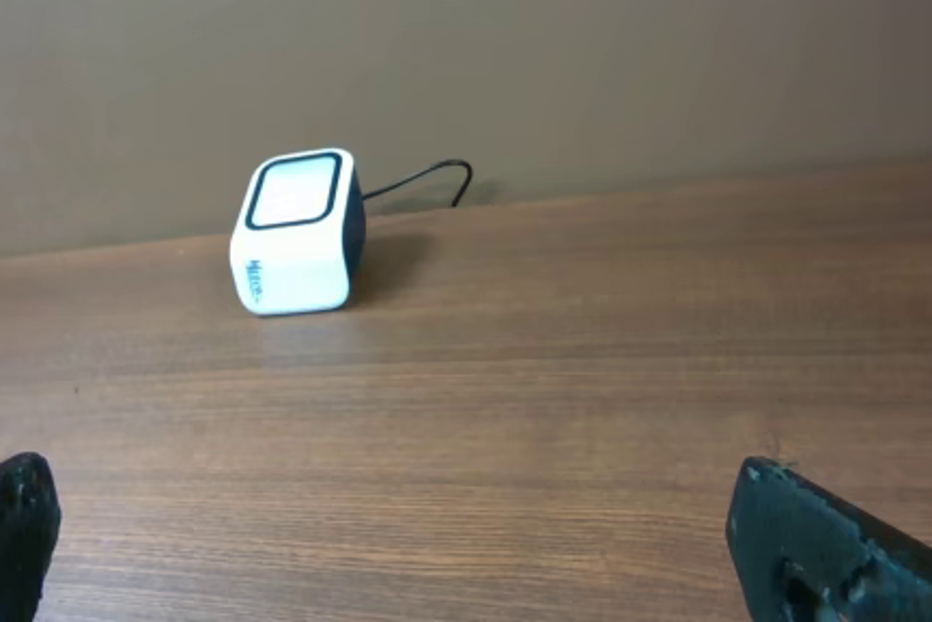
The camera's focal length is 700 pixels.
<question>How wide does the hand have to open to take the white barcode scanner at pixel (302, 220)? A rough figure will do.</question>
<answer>10 centimetres</answer>
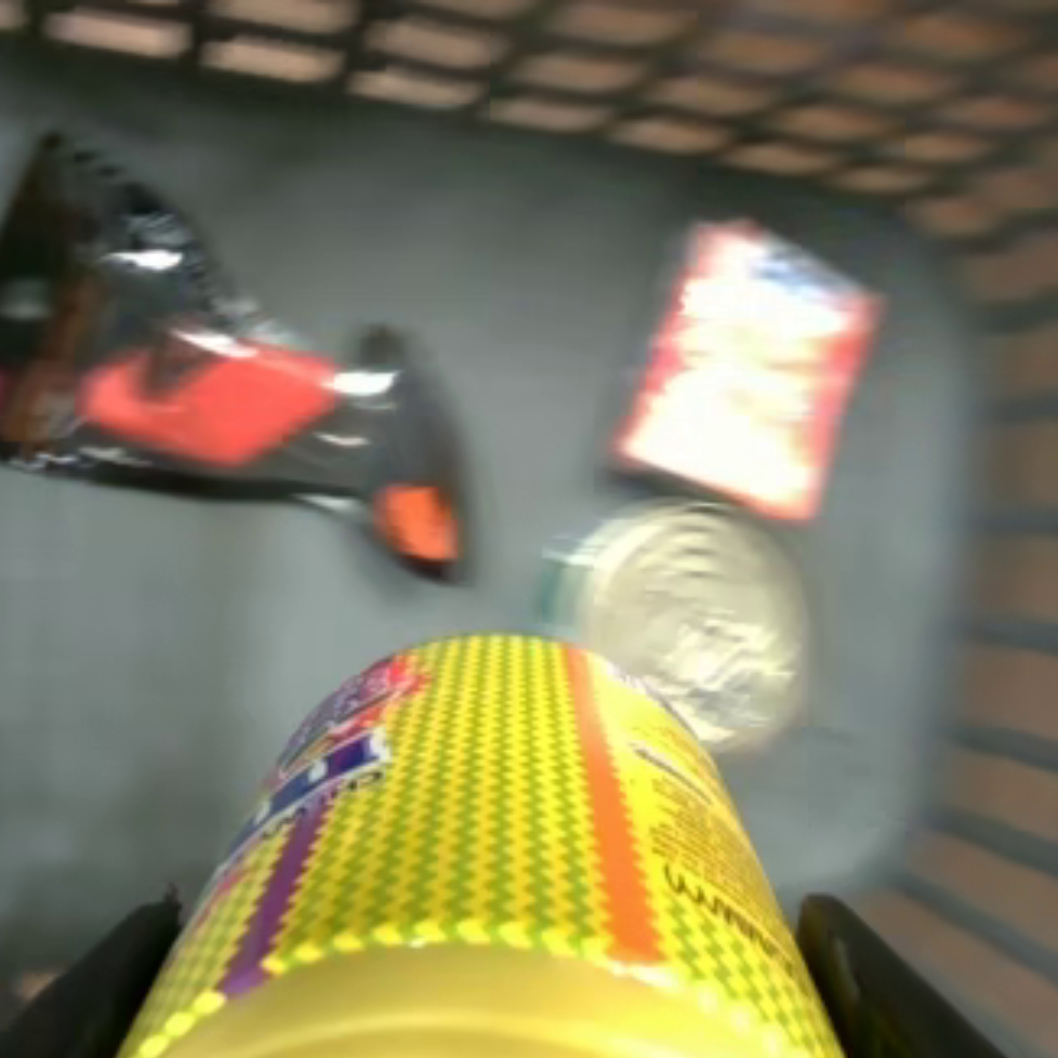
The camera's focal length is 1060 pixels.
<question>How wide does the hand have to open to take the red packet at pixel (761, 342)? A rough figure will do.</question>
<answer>6 centimetres</answer>
